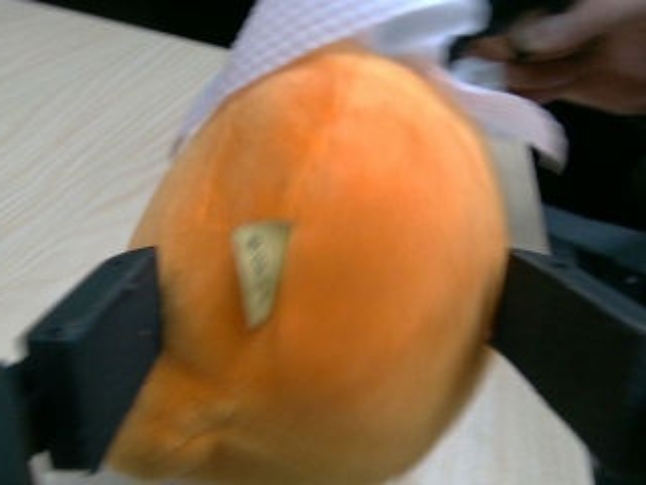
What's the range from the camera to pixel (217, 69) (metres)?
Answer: Maybe 0.399 metres.
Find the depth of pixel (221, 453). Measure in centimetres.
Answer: About 8.6 centimetres.
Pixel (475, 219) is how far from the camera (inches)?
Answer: Its depth is about 3.8 inches.
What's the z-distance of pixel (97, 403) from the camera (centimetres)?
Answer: About 6.3 centimetres.
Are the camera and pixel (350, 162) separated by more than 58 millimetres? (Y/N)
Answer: Y.
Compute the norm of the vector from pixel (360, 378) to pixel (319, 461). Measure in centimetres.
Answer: I get 2.0 centimetres.
